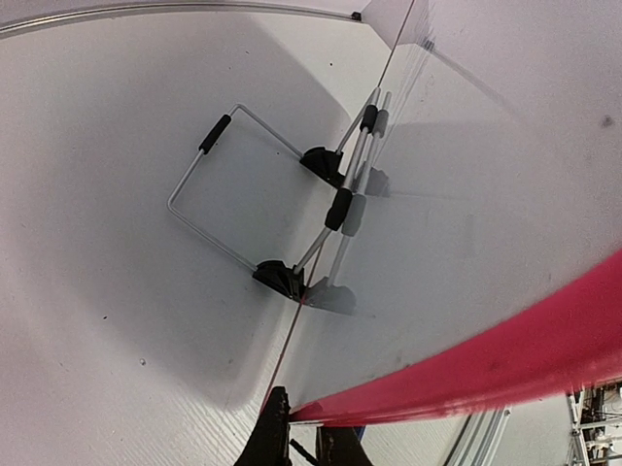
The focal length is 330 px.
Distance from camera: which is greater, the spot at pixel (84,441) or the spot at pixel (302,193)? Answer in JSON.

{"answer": "spot at pixel (302,193)"}

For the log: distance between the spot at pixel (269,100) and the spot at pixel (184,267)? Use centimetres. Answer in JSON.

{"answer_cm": 24.4}

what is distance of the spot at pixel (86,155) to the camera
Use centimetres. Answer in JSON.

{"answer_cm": 24.3}

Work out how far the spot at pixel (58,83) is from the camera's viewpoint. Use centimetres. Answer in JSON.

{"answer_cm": 24.7}

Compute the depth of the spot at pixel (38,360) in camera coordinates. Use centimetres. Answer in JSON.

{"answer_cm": 16.8}

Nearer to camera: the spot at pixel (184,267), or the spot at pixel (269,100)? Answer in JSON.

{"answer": "spot at pixel (184,267)"}

